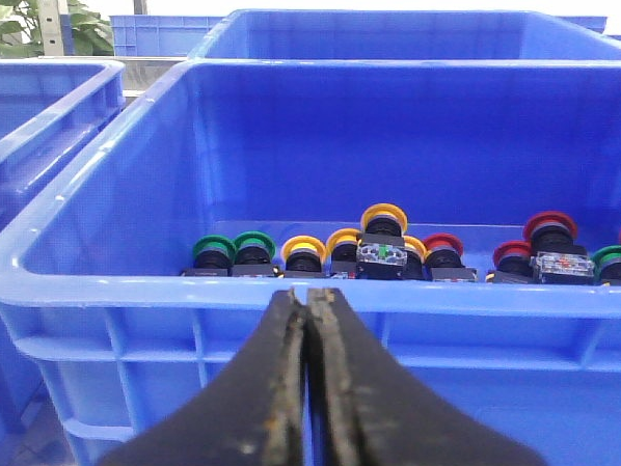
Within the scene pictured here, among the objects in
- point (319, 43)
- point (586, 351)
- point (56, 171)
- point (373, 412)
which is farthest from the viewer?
point (319, 43)

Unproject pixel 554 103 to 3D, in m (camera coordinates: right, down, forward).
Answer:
(0.211, -0.112, 0.442)

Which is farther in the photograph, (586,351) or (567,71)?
(567,71)

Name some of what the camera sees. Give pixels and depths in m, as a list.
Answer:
- deep blue crate [180,291]: 0.169 m

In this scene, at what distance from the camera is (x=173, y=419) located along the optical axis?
7.0cm

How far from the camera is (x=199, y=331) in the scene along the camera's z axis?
17.6cm

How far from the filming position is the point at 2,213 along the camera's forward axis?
0.882 ft

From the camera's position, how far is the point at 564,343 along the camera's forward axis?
182 millimetres

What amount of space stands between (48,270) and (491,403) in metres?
0.183

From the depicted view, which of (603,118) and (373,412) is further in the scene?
(603,118)

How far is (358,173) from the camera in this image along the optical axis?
0.481 metres

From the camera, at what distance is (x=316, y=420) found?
109mm

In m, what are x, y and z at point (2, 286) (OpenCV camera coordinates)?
(-0.102, 0.018, 0.170)

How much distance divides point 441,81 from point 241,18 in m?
0.370

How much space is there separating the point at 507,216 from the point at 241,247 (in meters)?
0.263

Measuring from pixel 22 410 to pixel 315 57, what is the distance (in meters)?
0.598

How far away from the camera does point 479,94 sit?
0.439m

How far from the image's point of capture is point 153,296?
0.167 meters
